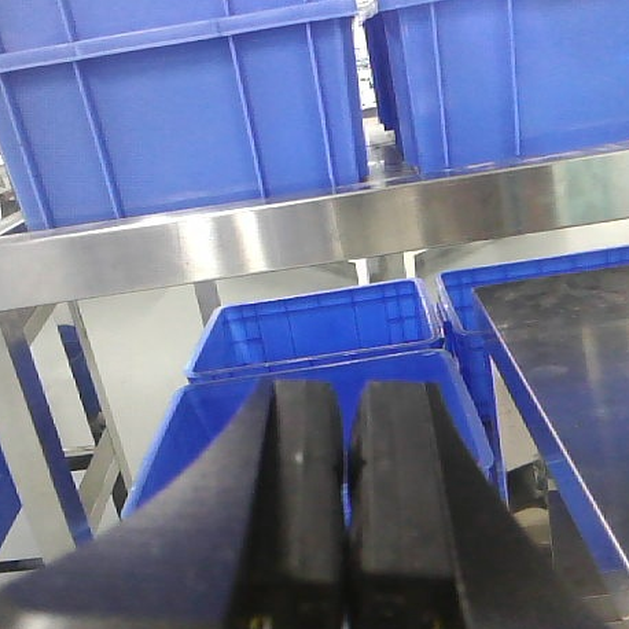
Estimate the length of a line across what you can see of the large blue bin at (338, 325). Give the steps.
Real size ~ 42.2 cm
Edges: (198, 347), (435, 311)
Apparent size = sqrt((435 - 198)**2 + (347 - 311)**2) = 240 px
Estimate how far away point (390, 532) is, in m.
0.080
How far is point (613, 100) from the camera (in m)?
0.614
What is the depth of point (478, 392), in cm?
106.8
